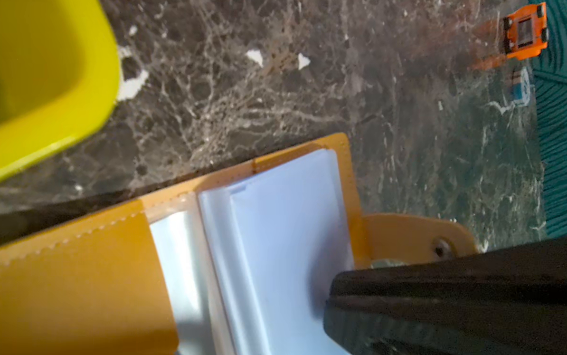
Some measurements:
1. Estimate the distance between the camera and the card holder near (10, 321). Write numbers in words.
fifty-seven millimetres
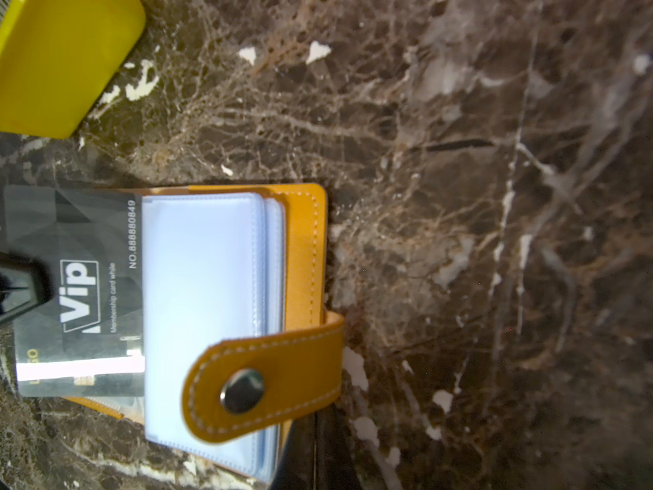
2. Estimate the distance between the camera and the surface at (547, 467). Write numbers in words.
seventy-six millimetres
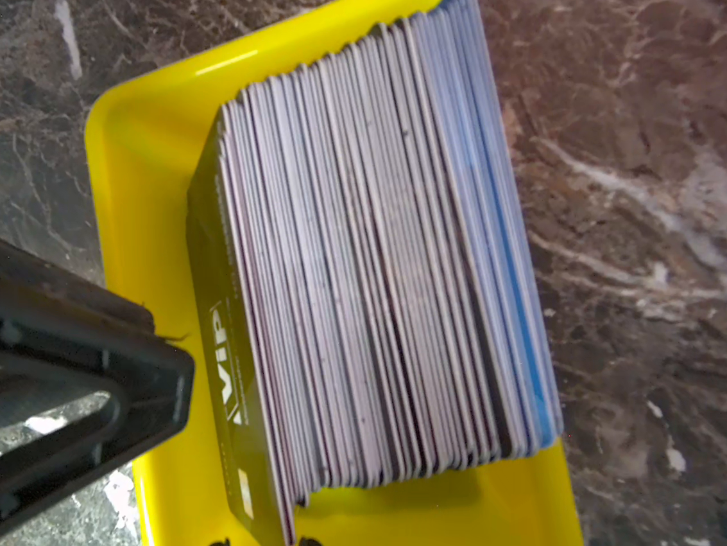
3. Estimate the distance between the camera and the credit cards near (369, 265). Write numbers in words.
ninety-two millimetres
